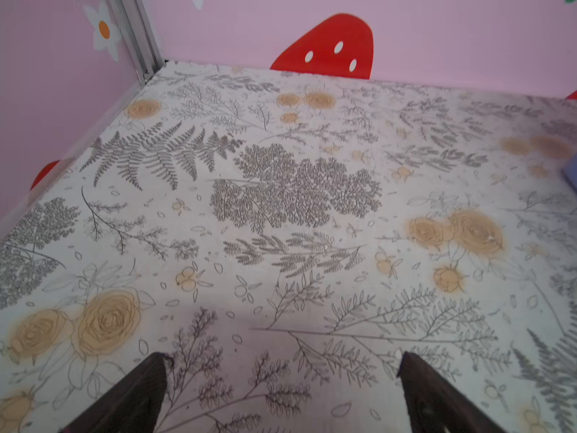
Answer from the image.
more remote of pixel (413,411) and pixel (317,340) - pixel (317,340)
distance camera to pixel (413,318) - 15.9cm
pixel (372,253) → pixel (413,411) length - 11.3cm
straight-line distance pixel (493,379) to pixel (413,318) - 5.0cm
